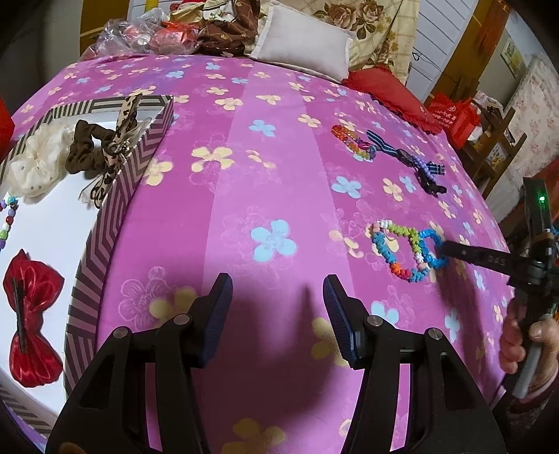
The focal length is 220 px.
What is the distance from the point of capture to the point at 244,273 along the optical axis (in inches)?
5.75

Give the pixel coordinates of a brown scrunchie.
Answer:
[87, 150]

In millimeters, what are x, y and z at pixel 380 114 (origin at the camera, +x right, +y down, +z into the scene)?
(294, -321, 492)

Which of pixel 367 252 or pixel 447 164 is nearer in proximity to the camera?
pixel 367 252

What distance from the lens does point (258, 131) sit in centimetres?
25.1

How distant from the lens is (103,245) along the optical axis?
10.6 cm

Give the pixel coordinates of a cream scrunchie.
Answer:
(35, 164)

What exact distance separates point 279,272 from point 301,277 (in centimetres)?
1.7

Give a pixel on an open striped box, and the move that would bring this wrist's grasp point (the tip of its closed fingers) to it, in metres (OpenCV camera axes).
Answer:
(115, 196), offset (-0.111, -0.057, -0.013)

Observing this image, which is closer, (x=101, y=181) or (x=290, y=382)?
(x=290, y=382)

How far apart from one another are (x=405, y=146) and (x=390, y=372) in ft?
1.618

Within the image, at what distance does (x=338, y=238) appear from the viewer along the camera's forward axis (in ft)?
0.615

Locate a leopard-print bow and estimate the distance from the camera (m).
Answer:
[119, 140], 0.156 m

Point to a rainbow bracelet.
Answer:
(353, 143)

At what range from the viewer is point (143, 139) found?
146 mm

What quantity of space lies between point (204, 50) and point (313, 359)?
2.999 feet

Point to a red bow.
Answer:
[31,314]

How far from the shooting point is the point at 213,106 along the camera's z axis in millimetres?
266

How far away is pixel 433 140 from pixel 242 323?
80.9cm

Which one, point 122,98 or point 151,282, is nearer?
point 151,282

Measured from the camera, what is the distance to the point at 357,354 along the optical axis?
66 mm

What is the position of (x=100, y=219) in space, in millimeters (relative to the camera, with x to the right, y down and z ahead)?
(-108, -5, 99)

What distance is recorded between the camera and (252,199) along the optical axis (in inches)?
7.30
